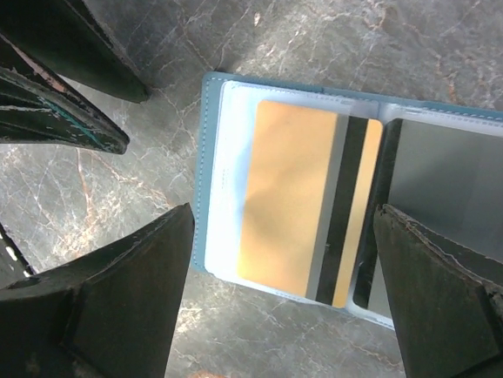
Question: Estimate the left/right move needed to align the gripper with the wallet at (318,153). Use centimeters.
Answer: 1.5 right

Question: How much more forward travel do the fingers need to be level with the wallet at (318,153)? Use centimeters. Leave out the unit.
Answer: 2.4

